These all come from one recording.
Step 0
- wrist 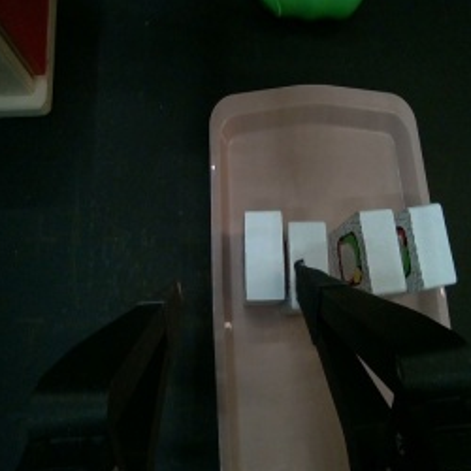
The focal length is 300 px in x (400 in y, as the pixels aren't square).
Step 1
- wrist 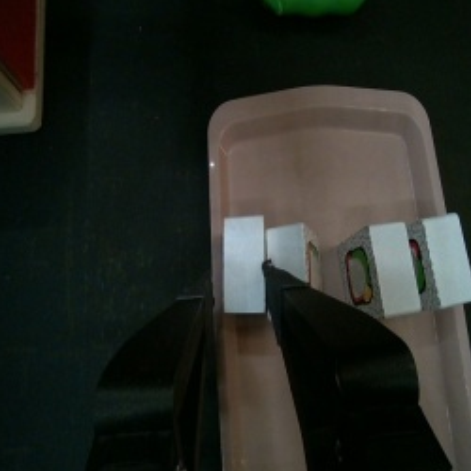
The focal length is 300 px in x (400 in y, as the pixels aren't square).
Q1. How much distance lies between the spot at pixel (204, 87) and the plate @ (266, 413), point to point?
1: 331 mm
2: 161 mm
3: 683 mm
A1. 2

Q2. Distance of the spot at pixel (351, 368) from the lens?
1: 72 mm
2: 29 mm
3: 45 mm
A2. 1

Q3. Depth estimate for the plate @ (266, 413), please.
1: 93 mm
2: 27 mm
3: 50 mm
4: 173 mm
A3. 4

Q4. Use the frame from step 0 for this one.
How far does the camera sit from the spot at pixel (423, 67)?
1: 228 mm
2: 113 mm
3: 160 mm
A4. 1

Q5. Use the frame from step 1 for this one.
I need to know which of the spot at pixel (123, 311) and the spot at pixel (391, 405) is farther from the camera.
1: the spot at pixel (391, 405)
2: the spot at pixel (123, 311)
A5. 2

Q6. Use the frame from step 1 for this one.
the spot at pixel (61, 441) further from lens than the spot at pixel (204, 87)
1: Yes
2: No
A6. 2

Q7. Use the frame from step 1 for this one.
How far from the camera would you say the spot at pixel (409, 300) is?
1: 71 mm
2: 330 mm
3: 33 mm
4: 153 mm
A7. 4

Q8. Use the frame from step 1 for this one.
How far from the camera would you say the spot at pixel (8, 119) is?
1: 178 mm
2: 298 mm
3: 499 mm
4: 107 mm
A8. 1

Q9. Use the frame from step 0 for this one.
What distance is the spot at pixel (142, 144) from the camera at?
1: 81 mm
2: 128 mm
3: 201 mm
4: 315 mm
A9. 3

